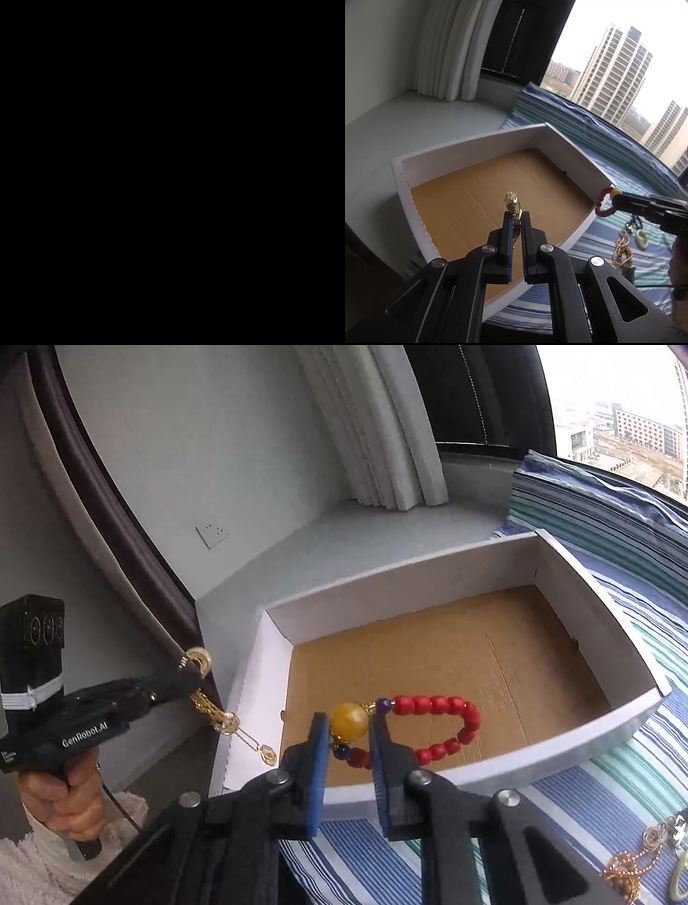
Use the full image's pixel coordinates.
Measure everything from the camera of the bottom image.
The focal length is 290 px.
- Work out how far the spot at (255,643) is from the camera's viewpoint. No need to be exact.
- About 0.40 meters.
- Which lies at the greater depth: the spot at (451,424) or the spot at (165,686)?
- The spot at (451,424).
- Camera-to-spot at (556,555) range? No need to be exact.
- About 0.31 meters.
